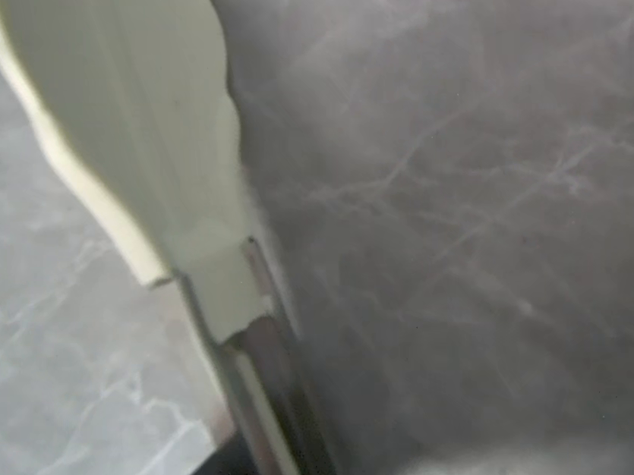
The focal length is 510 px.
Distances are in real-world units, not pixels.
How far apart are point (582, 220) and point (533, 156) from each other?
14 millimetres

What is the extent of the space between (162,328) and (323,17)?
63mm

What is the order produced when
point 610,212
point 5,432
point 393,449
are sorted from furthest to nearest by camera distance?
point 5,432, point 393,449, point 610,212

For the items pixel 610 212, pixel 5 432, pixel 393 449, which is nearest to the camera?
pixel 610 212

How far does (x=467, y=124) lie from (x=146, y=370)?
2.98 inches

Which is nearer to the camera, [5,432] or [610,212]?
[610,212]

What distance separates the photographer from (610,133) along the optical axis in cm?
8.1

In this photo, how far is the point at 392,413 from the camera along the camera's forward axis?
10.4 centimetres

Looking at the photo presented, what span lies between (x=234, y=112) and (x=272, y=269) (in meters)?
0.028

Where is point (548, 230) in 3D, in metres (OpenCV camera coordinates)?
(0.042, -0.001, 0.088)

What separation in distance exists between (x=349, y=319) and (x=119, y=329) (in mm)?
44

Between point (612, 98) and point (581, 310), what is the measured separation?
0.038 meters

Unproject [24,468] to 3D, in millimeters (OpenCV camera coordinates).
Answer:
(-52, 40, 128)

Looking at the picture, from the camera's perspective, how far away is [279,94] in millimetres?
99

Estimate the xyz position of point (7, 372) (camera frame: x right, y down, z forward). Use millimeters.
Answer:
(-55, 22, 125)

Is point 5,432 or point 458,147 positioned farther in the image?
point 5,432

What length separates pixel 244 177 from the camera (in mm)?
104

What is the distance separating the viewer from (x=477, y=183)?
0.090m

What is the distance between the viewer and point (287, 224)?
10.3cm

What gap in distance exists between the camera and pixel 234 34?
0.099 meters

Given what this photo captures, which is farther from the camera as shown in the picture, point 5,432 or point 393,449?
point 5,432

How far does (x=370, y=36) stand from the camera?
9.2cm

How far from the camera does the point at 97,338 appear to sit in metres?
0.119
